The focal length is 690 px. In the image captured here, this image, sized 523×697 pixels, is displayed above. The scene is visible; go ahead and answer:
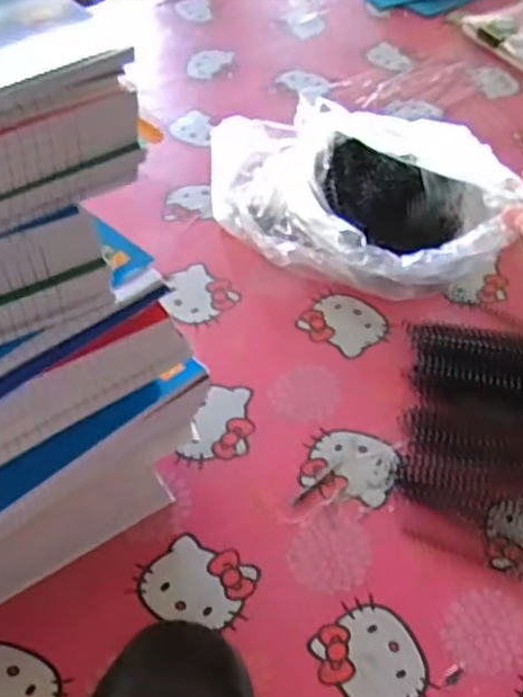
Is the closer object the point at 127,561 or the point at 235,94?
the point at 127,561

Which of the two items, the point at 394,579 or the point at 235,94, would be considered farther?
the point at 235,94

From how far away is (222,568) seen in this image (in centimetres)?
52.2

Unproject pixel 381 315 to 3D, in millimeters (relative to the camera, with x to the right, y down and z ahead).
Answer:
(121, -31, 695)

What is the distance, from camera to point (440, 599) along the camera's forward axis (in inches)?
19.51

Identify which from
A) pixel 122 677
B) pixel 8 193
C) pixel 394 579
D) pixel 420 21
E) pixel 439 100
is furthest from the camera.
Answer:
pixel 420 21

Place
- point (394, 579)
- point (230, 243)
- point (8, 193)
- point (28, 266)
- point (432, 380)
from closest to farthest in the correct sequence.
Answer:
point (8, 193)
point (28, 266)
point (394, 579)
point (432, 380)
point (230, 243)

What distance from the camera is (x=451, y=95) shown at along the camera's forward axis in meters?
0.97

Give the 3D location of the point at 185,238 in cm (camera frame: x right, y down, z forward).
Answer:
(-8.0, -11.4, 77.6)

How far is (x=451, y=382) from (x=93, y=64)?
16.66 inches

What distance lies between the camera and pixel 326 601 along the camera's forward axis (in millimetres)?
500

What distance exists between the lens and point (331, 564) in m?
0.52

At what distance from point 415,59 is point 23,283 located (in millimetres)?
832

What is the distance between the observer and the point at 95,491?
0.52m

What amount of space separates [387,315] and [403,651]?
337 mm

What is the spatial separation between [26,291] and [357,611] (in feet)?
1.05

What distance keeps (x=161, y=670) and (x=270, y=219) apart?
472 millimetres

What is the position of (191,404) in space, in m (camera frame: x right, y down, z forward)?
(-0.052, 0.044, 0.528)

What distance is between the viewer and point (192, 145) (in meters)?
0.88

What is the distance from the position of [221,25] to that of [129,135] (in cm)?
83.8

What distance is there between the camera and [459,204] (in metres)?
0.76

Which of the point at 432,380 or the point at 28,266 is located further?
the point at 432,380

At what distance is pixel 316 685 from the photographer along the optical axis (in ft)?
1.51
